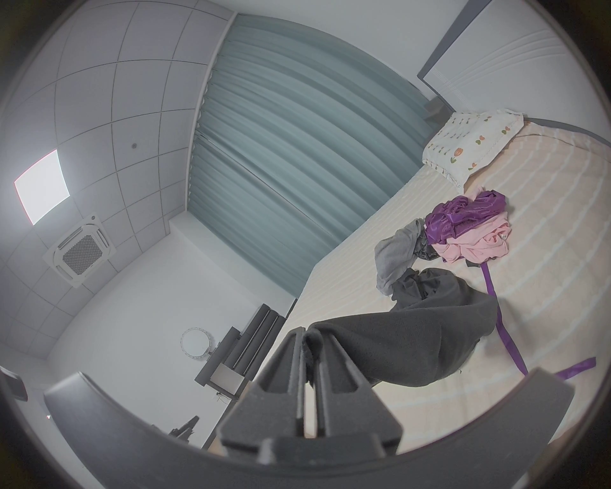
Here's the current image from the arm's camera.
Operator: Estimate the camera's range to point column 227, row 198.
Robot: Along the camera's viewing axis, point column 227, row 198 is 231.1 centimetres out.
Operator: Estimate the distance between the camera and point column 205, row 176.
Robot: The depth at point column 205, row 176 is 222.3 centimetres.
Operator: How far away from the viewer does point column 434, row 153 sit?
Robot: The depth at point column 434, row 153 is 71.3 centimetres.
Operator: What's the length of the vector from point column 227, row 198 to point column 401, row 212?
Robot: The vector from point column 227, row 198 to point column 401, row 212 has a length of 231.7 centimetres.
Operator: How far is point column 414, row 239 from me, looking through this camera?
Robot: Point column 414, row 239 is at a depth of 53.8 centimetres.
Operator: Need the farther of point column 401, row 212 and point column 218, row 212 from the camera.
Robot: Between point column 401, row 212 and point column 218, row 212, the object deeper in the scene is point column 218, row 212.
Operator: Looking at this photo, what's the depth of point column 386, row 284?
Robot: The distance between the lens and point column 386, row 284 is 54.1 centimetres.
